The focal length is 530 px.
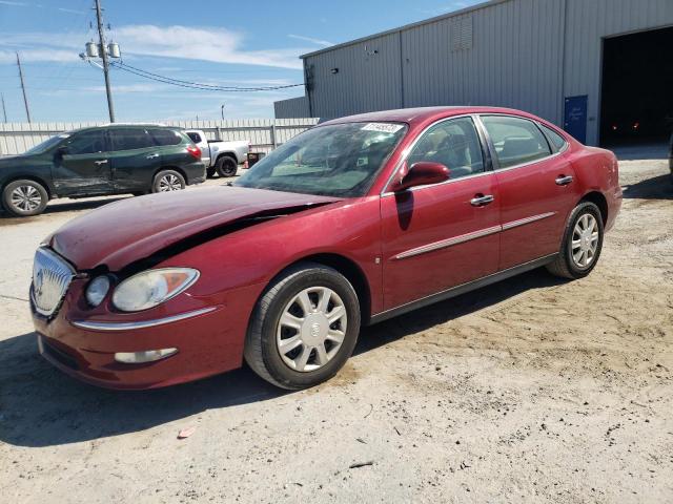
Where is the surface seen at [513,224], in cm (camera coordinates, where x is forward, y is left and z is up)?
(400, -133, 21)

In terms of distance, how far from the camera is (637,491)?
6.97ft

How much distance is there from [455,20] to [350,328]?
964 inches

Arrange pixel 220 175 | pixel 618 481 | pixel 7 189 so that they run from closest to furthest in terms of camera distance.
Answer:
pixel 618 481
pixel 7 189
pixel 220 175

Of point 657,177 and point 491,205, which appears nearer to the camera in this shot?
point 491,205

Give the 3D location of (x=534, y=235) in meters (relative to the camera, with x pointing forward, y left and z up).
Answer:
(4.22, -1.57, 0.13)

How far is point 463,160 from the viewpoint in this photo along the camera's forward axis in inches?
150

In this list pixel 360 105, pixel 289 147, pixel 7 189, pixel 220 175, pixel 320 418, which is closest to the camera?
pixel 320 418

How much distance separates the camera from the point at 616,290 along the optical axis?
14.9ft

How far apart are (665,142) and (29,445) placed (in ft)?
86.7

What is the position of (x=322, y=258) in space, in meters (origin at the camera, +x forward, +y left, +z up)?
(3.07, 0.08, -0.04)

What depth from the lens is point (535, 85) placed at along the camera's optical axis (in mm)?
21812

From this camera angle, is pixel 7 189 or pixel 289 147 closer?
pixel 289 147

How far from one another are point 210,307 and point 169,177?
397 inches

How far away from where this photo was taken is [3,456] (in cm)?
253

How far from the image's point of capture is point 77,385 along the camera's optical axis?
3193 mm

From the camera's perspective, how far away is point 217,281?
2.64m

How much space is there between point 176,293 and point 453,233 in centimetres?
190

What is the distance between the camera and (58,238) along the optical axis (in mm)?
3178

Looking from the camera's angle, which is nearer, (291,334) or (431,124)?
(291,334)

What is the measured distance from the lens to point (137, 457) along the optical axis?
2.48 m

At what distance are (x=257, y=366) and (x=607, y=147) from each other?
2243 centimetres

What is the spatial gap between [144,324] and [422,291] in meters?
1.78
